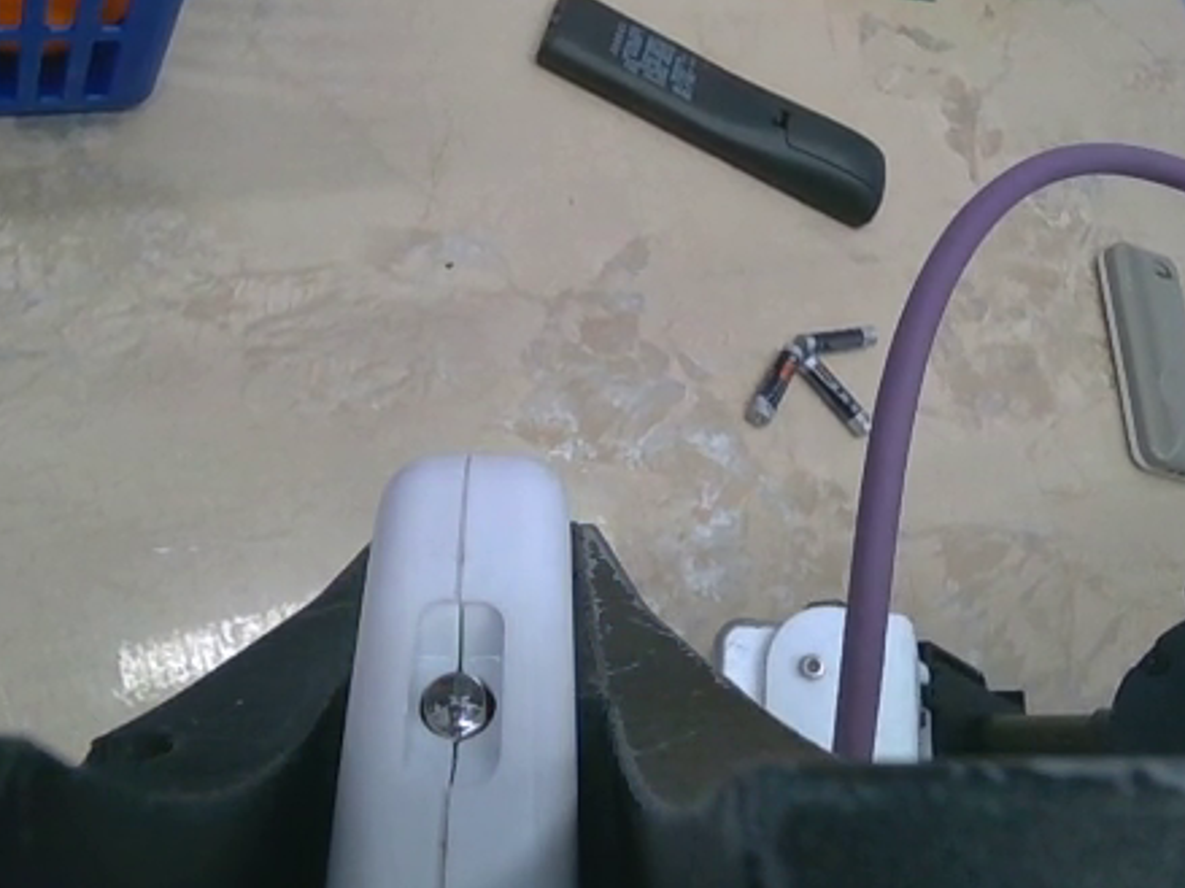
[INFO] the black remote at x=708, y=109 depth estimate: 49.3 cm
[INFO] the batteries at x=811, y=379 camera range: 46.8 cm
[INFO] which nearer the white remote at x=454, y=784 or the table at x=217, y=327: The white remote
